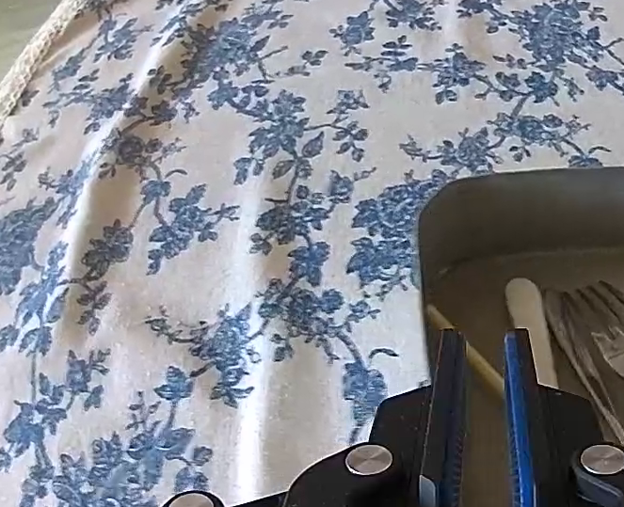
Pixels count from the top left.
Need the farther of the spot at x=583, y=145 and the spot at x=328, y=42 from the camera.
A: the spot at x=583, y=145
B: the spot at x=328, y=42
B: the spot at x=328, y=42
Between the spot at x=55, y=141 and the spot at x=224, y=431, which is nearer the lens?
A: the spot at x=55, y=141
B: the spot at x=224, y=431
B: the spot at x=224, y=431
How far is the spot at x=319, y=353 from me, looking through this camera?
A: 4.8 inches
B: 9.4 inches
B: 9.4 inches
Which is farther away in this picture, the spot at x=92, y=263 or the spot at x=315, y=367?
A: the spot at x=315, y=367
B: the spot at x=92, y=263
B: the spot at x=92, y=263
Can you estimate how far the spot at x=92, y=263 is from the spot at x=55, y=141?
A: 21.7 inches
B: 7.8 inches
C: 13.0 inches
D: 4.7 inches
D: 4.7 inches
